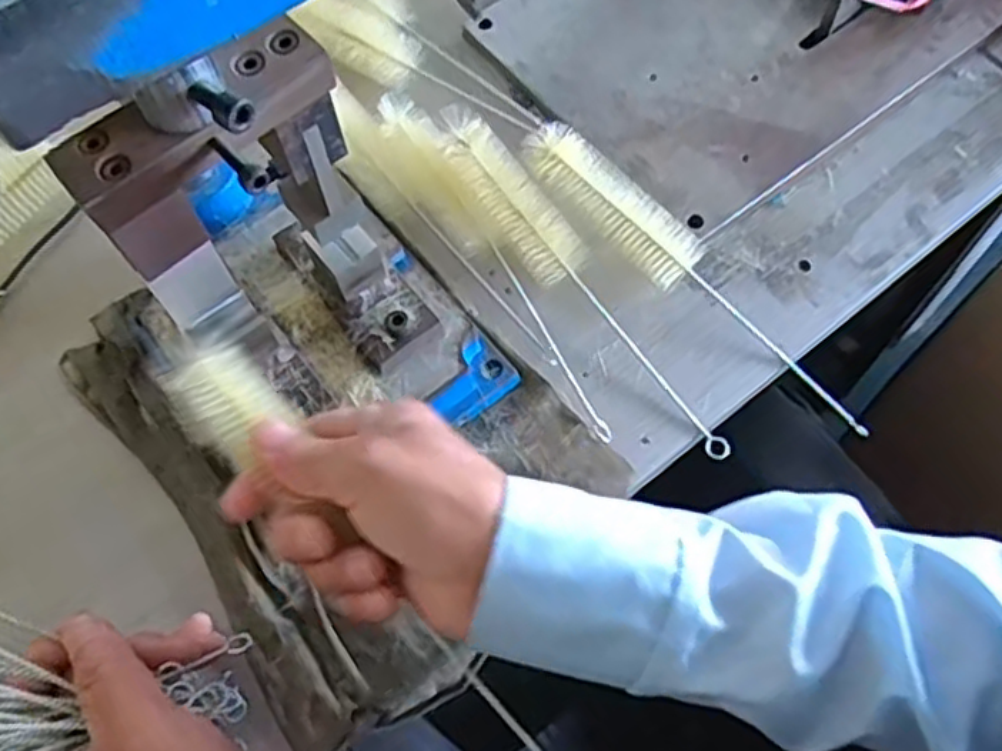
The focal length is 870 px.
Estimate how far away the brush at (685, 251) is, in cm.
48.1
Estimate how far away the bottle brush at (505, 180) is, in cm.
47.8
